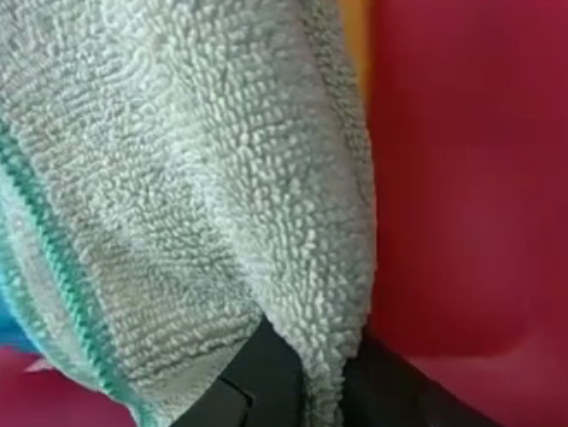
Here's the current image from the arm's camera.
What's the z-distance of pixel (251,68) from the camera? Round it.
10 cm.

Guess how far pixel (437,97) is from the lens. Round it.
18 cm.

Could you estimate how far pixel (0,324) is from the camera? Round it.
22 cm.

